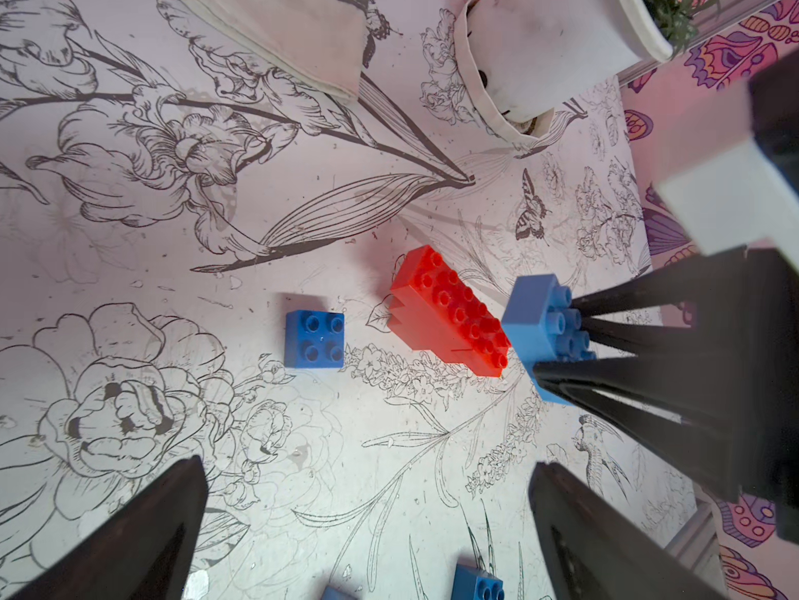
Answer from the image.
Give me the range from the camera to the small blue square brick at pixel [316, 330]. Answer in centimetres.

roughly 20.1 centimetres

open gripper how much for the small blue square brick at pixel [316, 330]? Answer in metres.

roughly 0.035 metres

